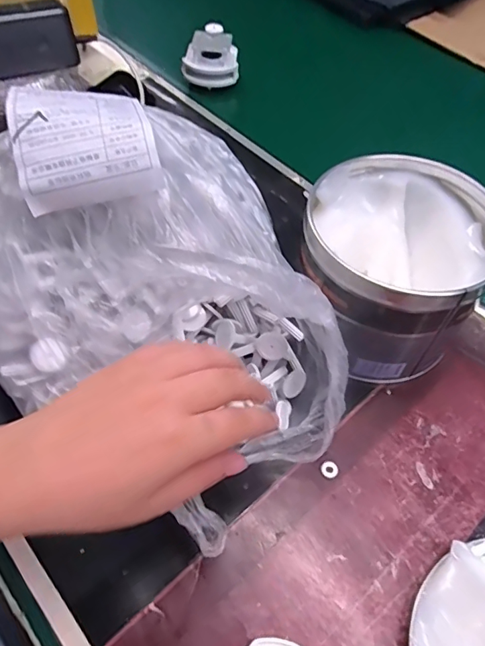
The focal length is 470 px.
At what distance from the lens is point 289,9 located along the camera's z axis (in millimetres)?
885

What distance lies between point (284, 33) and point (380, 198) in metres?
0.728

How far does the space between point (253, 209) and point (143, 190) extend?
0.087 m

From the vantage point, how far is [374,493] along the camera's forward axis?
0.978 ft

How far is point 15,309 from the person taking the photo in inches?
10.73

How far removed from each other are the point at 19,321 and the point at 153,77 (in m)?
0.414

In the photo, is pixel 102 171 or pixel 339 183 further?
pixel 339 183

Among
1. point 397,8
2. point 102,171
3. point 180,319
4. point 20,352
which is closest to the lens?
point 102,171

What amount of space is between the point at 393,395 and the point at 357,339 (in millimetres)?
47

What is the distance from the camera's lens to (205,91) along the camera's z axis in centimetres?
57.9

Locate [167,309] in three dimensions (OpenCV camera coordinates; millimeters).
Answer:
(-46, -8, 290)

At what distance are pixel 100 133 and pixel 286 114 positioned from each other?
82.9 cm

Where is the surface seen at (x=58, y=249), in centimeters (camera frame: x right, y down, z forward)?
(-10.6, -4.2, 27.4)

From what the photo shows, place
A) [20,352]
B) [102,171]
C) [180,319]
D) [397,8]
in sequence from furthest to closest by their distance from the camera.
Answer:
[397,8] → [180,319] → [20,352] → [102,171]

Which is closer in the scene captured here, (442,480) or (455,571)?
(455,571)

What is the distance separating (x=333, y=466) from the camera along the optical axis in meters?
0.303

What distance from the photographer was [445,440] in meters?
0.320

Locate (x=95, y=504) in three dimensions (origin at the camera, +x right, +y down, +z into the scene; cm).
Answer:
(-6.6, 8.2, 20.9)

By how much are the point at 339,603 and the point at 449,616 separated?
0.188 feet

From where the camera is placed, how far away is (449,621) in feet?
0.791

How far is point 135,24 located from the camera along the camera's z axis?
1137 mm

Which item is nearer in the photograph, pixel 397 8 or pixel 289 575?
pixel 289 575

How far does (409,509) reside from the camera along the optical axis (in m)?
0.293
